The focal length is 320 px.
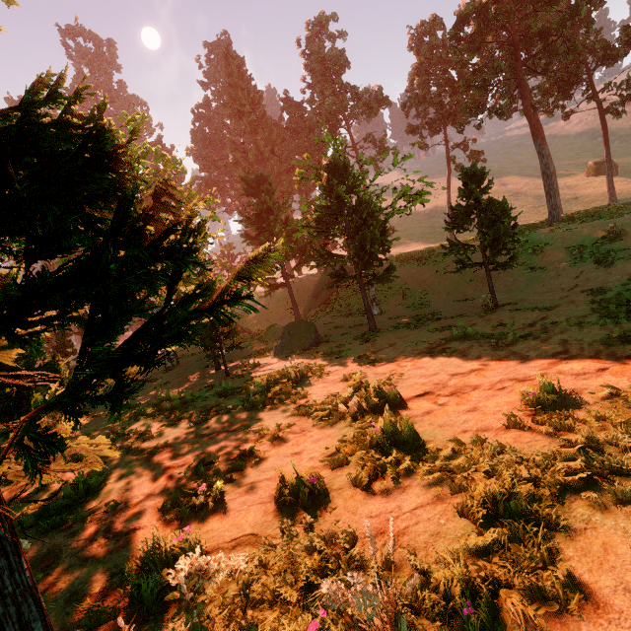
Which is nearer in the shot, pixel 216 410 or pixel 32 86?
pixel 32 86

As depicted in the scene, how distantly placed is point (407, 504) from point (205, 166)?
5521 cm

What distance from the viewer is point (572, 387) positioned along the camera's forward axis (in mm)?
4977

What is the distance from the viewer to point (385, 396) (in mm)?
6559

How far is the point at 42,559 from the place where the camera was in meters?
4.09

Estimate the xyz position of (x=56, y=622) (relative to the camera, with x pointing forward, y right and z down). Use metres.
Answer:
(3.05, -2.50, 2.97)

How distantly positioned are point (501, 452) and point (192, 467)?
5021 mm

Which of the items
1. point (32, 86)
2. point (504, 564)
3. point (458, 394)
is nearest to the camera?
point (32, 86)

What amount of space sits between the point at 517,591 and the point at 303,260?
2663 cm

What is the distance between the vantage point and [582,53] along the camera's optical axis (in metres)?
30.2

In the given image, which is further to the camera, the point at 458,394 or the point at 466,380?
the point at 466,380

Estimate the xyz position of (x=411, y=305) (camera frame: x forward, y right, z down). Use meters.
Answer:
(21.80, 6.64, -0.72)

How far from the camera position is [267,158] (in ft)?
140

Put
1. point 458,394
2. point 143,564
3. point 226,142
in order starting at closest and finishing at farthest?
point 143,564 < point 458,394 < point 226,142

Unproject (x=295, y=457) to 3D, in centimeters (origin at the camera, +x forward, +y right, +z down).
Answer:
(519, -33, 234)

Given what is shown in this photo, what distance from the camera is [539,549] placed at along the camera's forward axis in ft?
8.31

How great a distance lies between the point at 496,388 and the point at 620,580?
149 inches

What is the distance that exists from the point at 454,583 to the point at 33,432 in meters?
2.91

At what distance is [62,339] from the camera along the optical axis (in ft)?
83.1

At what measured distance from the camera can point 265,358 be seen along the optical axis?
52.1 feet

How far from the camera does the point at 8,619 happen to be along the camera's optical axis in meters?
1.66

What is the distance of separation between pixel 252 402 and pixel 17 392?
196 inches

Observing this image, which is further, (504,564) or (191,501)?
(191,501)
